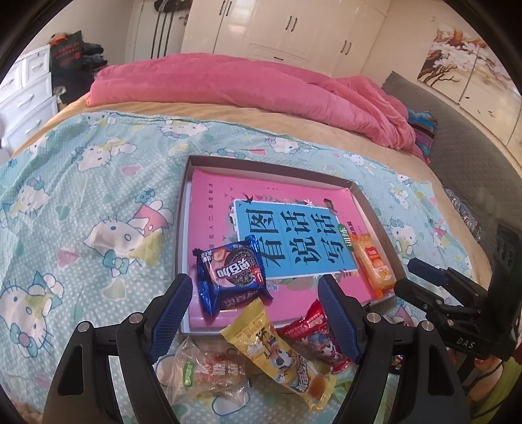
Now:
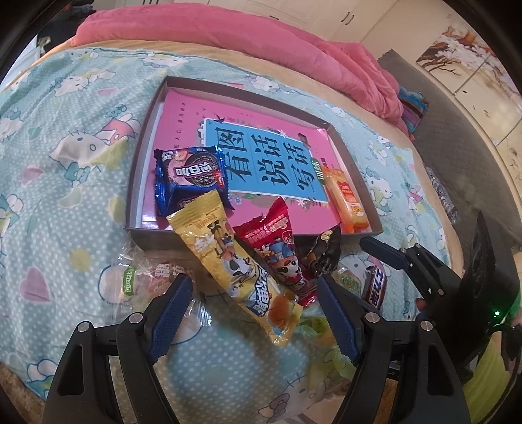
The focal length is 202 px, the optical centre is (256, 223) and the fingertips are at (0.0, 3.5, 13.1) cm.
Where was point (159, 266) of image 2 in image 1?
[216, 366]
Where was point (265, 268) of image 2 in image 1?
[304, 355]
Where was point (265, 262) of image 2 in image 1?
[304, 348]
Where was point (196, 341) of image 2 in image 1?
[244, 410]
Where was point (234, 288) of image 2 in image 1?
[280, 376]
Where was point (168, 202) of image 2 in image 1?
[213, 303]
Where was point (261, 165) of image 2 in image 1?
[293, 246]
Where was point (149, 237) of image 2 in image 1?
[201, 337]
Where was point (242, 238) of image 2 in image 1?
[284, 334]
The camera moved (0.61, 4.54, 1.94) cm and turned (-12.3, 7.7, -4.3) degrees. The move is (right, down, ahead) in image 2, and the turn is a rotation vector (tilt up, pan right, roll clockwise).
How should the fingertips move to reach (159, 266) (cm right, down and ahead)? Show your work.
Match in image 1: (216, 366)
Lens distortion: too large to triangulate
Depth by eye ~ 11.6 cm
Right of the camera ~ -6.2 cm
Down from the camera ~ 2.8 cm
Offset = (right, down, depth) - fingertips = (-6.2, 2.8, 11.6) - (0.0, 3.5, 13.1) = (-6.2, -0.7, -1.5) cm
Between the fingers? no
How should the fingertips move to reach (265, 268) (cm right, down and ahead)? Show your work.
Match in image 1: (304, 355)
Lens distortion: too large to triangulate
Depth by eye ~ 14.6 cm
Right of the camera = (x - centre x) * depth / focal length = (265 - 256) * 14.6 / 202 = 0.7 cm
Down from the camera = (y - centre y) * depth / focal length = (268 - 223) * 14.6 / 202 = 3.3 cm
Offset = (right, down, depth) - fingertips = (0.7, 3.3, 14.6) - (0.0, 3.5, 13.1) = (0.7, -0.2, 1.5) cm
Between the fingers? no
